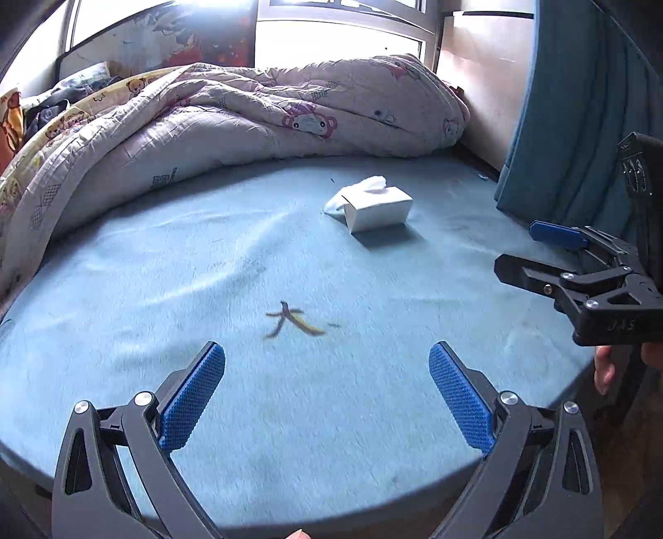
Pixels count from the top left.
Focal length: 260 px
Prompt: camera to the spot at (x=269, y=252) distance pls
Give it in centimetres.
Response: ~25.3 centimetres.

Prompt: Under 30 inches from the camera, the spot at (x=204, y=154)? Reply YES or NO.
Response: YES.

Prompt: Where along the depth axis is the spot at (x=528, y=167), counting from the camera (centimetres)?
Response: ~31.6 centimetres.

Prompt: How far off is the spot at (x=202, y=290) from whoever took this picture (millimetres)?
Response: ~207 millimetres.

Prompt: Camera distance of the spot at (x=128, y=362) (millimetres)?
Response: ~146 millimetres.

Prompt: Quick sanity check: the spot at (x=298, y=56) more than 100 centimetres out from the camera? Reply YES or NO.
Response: NO.

